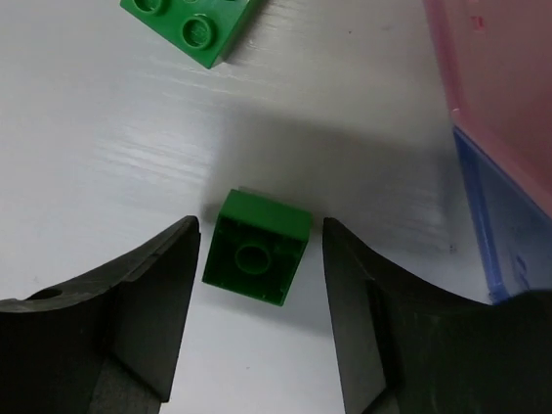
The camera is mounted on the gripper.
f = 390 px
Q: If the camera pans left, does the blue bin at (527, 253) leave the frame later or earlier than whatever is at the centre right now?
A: earlier
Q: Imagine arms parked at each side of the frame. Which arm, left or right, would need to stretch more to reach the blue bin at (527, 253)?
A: left
